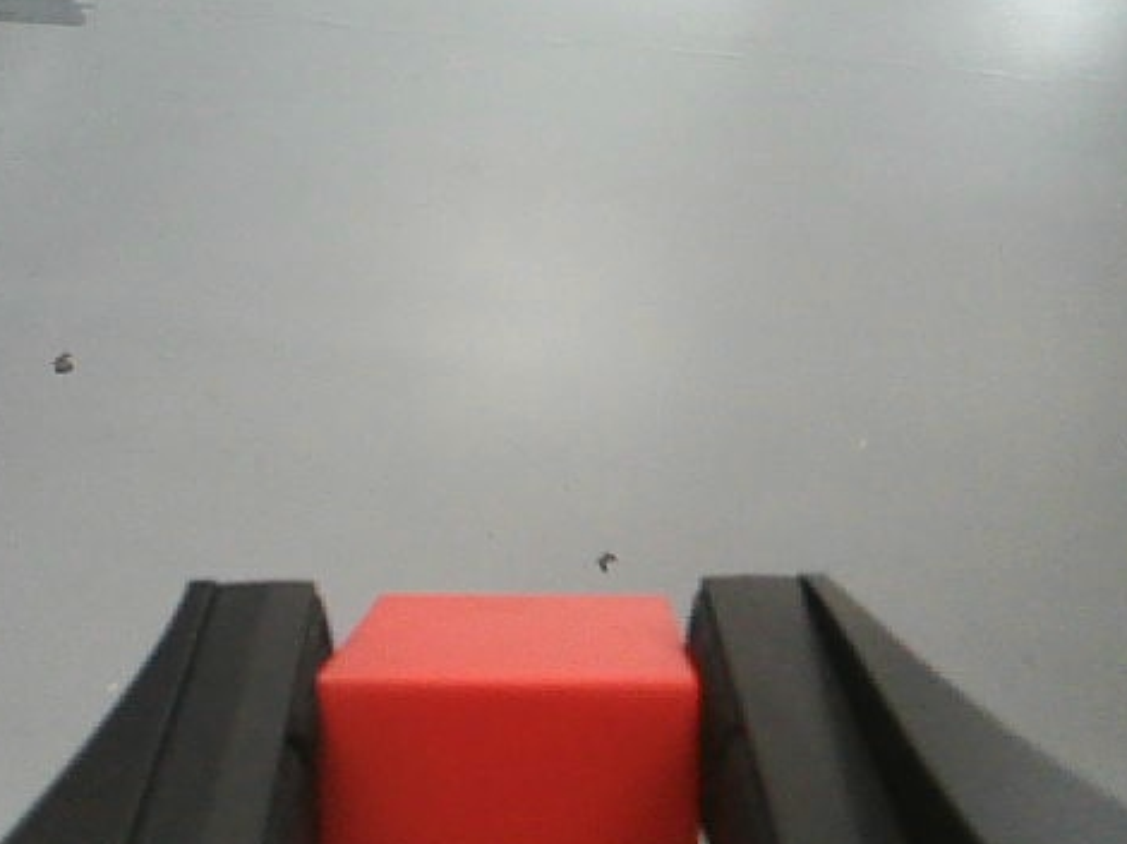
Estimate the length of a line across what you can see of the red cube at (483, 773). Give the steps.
Physical size ≈ 3.3 cm
Edges: (322, 773), (696, 773)
Apparent size = 696 - 322 = 374 px
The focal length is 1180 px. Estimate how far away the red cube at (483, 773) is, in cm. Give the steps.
Distance from the camera = focal length * physical size / apparent size = 1180 * 3.3 / 374 = 10.4 cm
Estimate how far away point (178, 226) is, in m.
1.669
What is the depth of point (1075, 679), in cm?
112.4
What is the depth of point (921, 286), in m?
1.451
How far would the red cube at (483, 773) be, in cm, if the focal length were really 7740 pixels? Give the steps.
Distance from the camera = focal length * physical size / apparent size = 7740 * 3.3 / 374 = 68.3 cm
